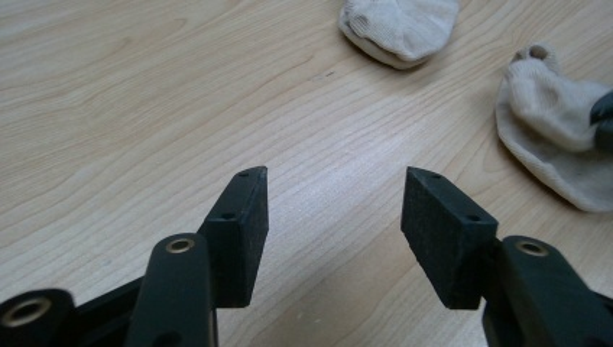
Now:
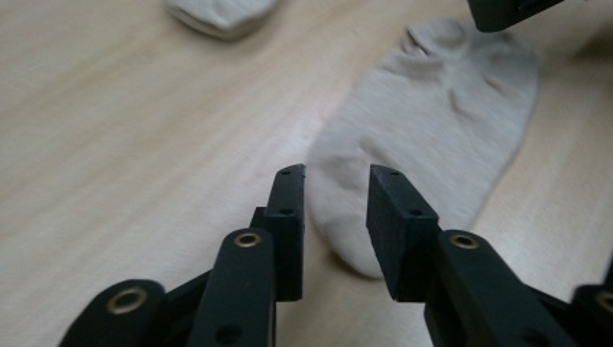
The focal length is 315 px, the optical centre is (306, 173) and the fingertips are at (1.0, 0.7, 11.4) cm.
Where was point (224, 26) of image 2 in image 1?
[410, 58]
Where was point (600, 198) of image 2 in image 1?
out of view
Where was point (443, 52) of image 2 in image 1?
out of view
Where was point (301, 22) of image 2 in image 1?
[463, 59]
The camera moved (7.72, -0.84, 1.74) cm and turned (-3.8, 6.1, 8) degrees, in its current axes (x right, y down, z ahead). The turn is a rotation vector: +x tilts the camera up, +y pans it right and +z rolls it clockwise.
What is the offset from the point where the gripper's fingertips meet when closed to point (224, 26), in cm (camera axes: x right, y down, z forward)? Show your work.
Same point in image 1: (410, 58)
Lens distortion: small
Corrected for the turn = (410, 58) rotated by (3.8, -6.1, -8) degrees = (358, 26)
Shift in x = 358 - 224 = 134 px
Pixels from centre = 358 - 306 = 52 px
Depth = (focal length · move right - pixels from centre · move ahead) / shift = (315 · 7.72 - 52 · 1.74) / 134 = (2431.8 - 90.48) / 134 = 2341.32 / 134 = 17.5 cm
Right of the camera = (x - centre x) · depth / focal length = (224 - 306) · 17.5 / 315 = -4.6 cm
Down from the camera = (y - centre y) · depth / focal length = (26 - 173) · 17.5 / 315 = -8.2 cm
From the fingertips = (right, down, depth) - fingertips = (-4.6, -8.2, 17.5) - (1.0, 0.7, 11.4) = (-5.6, -8.9, 6.1) cm
Is that point where the fingertips would close? no
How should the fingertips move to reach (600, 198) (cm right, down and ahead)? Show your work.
Same point in image 1: out of view, so can't triangulate
Estimated depth ≈ 14.8 cm
Right of the camera ≈ 14.0 cm
Down from the camera ≈ 1.2 cm
From the fingertips = (right, down, depth) - fingertips = (14.0, 1.2, 14.8) - (1.0, 0.7, 11.4) = (13.0, 0.5, 3.4) cm
Is that point where the fingertips would close? no
